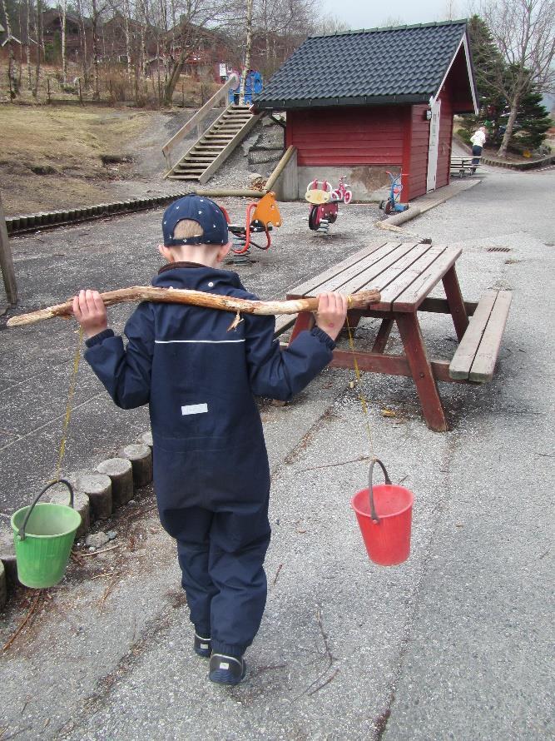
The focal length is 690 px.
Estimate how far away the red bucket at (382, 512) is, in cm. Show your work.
Opposite edges: (380, 459), (373, 563)
Real span ≈ 36.0 cm
Span in pixels = √((380 − 373)² + (563 − 459)²) = 104 px
Distance = focal length × real span ÷ span in pixels = 690 × 36.0 ÷ 104 = 238.8 cm
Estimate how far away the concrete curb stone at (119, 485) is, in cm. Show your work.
Opposite edges: (104, 460), (126, 503)
Real span ≈ 24.4 cm
Span in pixels = √((126 − 104)² + (503 − 460)²) = 48 px
Distance = focal length × real span ÷ span in pixels = 690 × 24.4 ÷ 48 = 350.8 cm
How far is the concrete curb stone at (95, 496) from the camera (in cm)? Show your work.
Opposite edges: (94, 472), (94, 519)
Real span ≈ 22.5 cm
Span in pixels = 519 − 472 = 47 px
Distance = focal length × real span ÷ span in pixels = 690 × 22.5 ÷ 47 = 330.3 cm
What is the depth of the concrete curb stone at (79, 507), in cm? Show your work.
Opposite edges: (55, 491), (87, 532)
Real span ≈ 24.2 cm
Span in pixels = √((87 − 55)² + (532 − 491)²) = 52 px
Distance = focal length × real span ÷ span in pixels = 690 × 24.2 ÷ 52 = 321.1 cm
